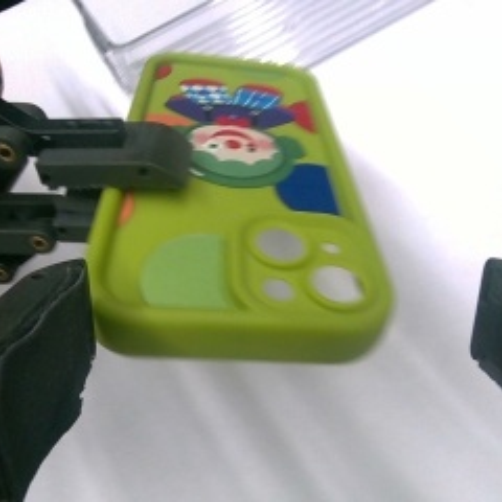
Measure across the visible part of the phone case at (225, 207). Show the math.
Physical size ~ 8.0 cm
Endpoints: (101, 202), (364, 213)
Size in pixels = sqrt((364 - 101)**2 + (213 - 202)**2) = 263 px
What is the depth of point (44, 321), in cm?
7.1
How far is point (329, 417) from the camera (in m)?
0.19
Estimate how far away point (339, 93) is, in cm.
29.7
